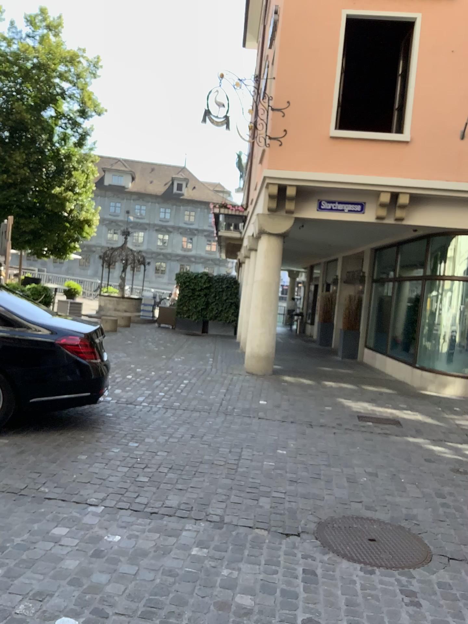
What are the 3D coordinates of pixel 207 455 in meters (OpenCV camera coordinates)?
(-0.25, 1.29, 4.66)

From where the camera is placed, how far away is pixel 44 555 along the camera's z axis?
9.18 feet

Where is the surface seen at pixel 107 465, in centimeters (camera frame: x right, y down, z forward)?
(-104, 126, 425)

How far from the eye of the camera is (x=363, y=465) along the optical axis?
469 centimetres

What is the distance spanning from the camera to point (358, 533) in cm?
344

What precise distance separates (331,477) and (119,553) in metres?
2.06

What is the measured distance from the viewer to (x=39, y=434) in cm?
490

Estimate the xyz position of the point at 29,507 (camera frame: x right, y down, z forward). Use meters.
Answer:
(-1.33, 1.28, 3.39)

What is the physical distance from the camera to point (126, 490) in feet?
12.4

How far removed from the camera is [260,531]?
3316 millimetres

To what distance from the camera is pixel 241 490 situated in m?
3.96

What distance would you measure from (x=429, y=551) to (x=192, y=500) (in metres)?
1.59

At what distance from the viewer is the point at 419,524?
367cm

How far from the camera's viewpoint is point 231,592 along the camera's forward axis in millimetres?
2607
